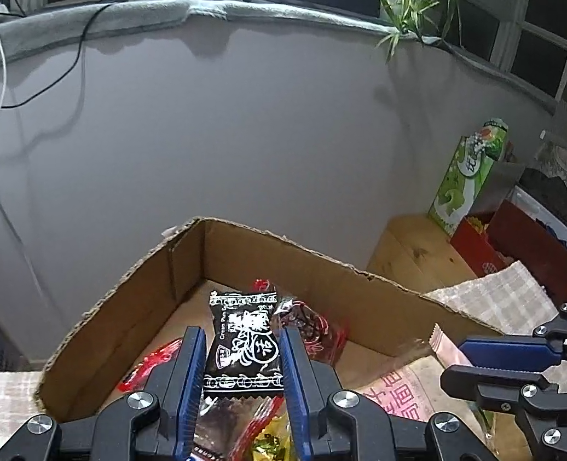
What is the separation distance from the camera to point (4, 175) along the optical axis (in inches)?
15.71

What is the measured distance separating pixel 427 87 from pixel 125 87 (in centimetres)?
55.8

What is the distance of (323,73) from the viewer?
51.2cm

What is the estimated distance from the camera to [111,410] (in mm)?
66

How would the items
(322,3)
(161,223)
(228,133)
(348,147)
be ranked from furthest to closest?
1. (322,3)
2. (348,147)
3. (161,223)
4. (228,133)

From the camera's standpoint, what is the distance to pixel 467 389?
0.427 feet

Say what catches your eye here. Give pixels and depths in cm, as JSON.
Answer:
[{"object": "yellow candy", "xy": [274, 453], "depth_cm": 15.3}, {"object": "open cardboard box", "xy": [304, 264], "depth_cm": 21.9}, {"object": "black candy packet", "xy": [244, 349], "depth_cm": 11.3}, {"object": "red box", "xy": [523, 242], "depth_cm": 62.4}, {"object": "green carton", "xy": [471, 173], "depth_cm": 72.2}]

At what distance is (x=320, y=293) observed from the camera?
225 millimetres

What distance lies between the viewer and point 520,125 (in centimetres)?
79.2

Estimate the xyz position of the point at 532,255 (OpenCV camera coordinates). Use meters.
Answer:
(0.576, 0.046, 0.617)

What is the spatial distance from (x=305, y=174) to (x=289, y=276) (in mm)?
428

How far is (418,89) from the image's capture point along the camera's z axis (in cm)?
59.8

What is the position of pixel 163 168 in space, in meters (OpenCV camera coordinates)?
(-0.192, -0.103, 0.515)

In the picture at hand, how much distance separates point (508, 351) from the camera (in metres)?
0.137

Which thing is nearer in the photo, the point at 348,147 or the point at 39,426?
the point at 39,426

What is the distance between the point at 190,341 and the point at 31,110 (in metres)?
0.472

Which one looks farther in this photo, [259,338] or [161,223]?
[161,223]

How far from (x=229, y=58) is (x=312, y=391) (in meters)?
0.474
